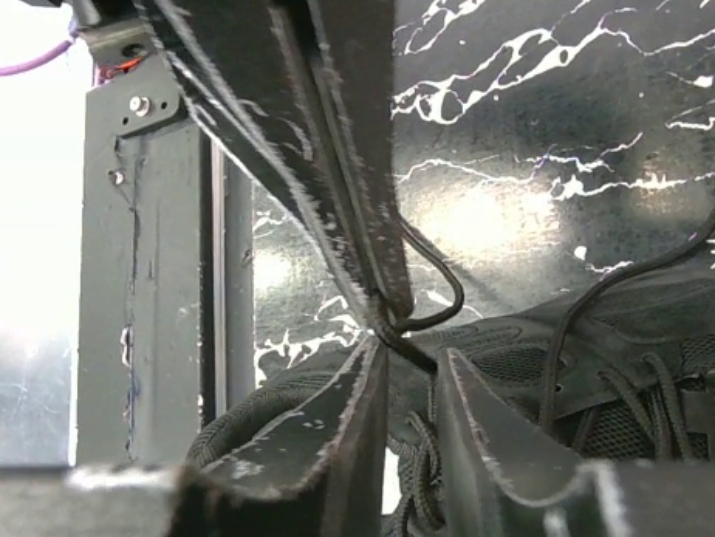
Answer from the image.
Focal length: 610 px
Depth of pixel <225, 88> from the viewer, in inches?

About 4.4 inches.

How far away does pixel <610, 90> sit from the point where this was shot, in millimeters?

About 273 millimeters.

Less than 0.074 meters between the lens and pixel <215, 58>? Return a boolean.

False

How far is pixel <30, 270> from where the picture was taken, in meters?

About 0.504 meters.

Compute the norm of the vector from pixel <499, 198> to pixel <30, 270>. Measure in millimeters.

About 391 millimeters.

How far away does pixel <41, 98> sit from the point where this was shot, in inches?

About 20.9 inches.

